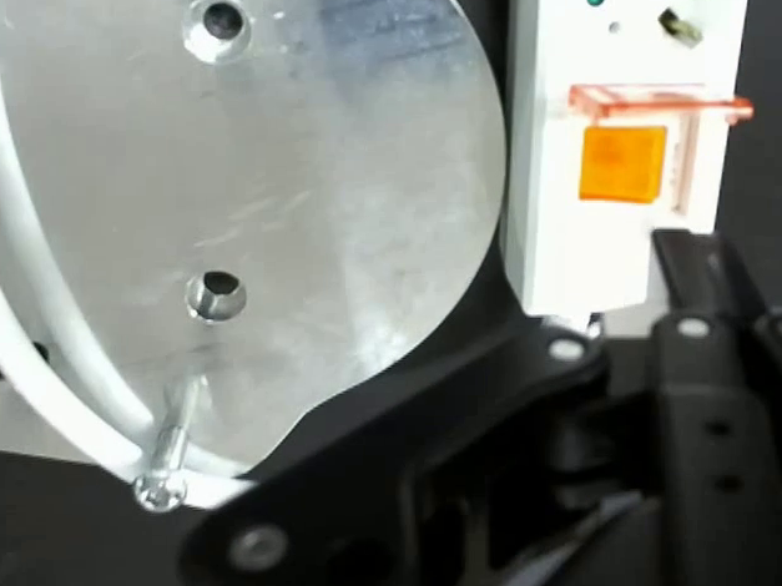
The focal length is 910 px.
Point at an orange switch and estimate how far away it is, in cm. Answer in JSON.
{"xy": [621, 150], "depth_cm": 22.2}
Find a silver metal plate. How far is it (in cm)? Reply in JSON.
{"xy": [289, 165], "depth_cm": 23.0}
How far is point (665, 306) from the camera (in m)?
0.146
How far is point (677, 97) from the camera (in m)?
0.214
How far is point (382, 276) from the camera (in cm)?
24.6
